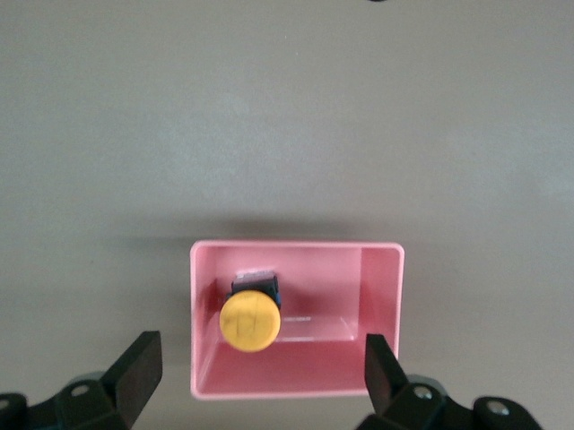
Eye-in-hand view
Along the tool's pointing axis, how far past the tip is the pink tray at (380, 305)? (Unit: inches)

3.9in

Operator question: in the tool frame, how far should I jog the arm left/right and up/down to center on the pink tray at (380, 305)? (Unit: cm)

8.2cm to the right; 2.1cm down

